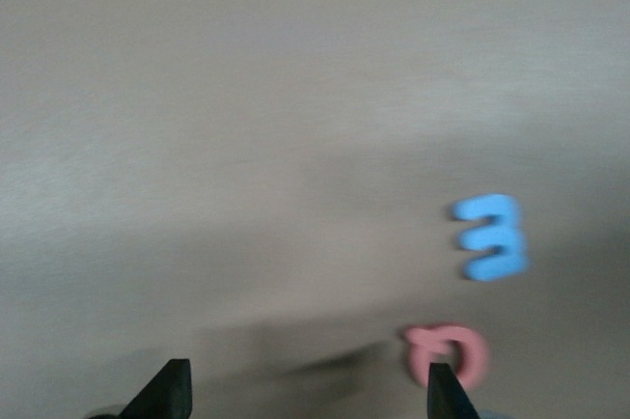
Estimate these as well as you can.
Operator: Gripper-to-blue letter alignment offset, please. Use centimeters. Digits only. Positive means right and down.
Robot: +8.3, -5.8
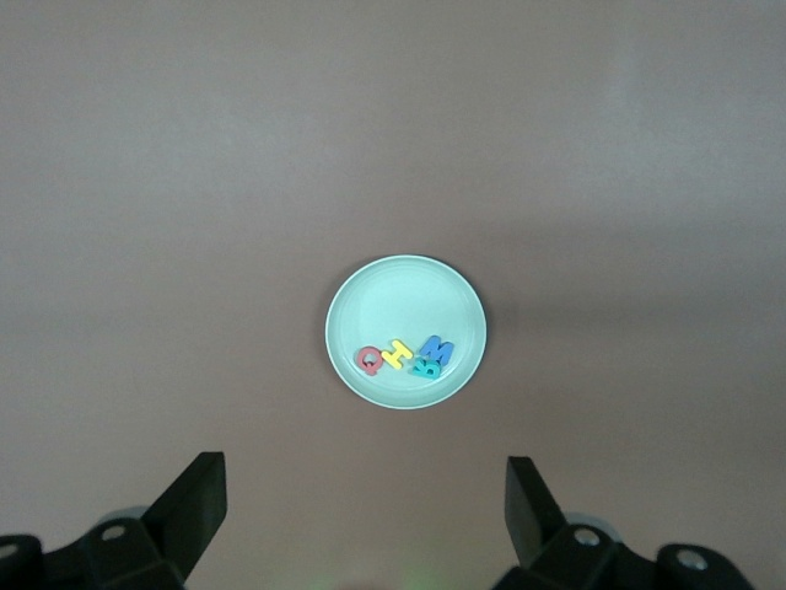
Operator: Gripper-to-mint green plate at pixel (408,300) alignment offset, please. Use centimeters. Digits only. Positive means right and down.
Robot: +2.4, -2.3
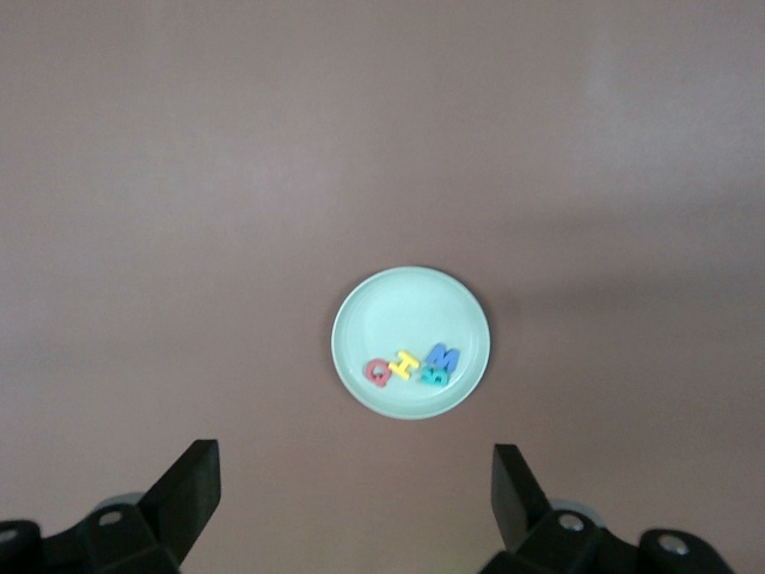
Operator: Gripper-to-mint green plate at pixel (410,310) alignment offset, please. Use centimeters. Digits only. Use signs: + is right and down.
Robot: +4.1, +0.0
